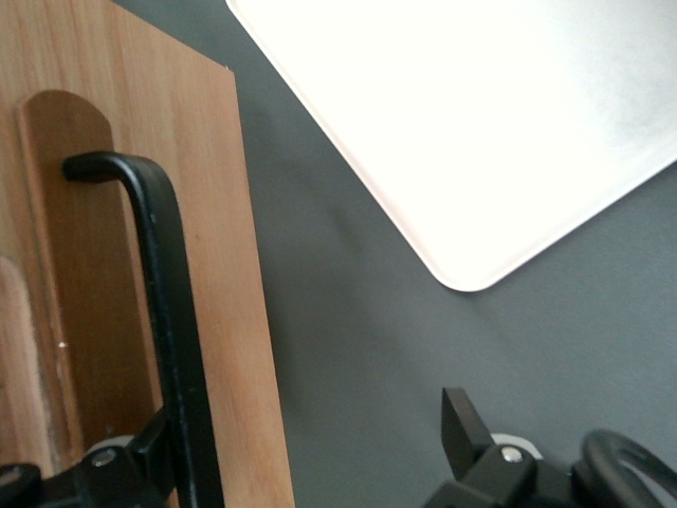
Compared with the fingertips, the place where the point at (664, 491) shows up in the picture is lower.
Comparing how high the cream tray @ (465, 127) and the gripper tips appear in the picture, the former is higher.
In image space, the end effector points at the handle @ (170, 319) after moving up.
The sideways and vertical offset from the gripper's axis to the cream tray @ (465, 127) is 4.2 inches to the right and 5.2 inches up.
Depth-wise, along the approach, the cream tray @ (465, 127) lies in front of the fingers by 7.5 inches.
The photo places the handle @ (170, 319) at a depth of 4.5 inches.
